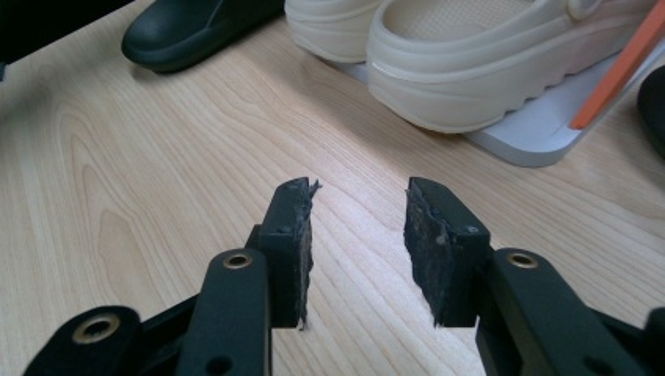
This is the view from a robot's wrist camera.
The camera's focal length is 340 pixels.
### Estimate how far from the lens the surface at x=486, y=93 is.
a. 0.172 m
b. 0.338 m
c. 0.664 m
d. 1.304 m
a.

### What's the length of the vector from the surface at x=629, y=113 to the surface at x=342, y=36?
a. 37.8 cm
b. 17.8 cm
b.

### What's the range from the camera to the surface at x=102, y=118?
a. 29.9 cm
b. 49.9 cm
a.

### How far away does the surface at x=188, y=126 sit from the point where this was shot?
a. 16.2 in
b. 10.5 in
b.

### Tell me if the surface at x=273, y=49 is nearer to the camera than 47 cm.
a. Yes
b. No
a.

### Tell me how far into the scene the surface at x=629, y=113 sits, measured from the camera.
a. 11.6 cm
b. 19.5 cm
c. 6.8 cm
b.

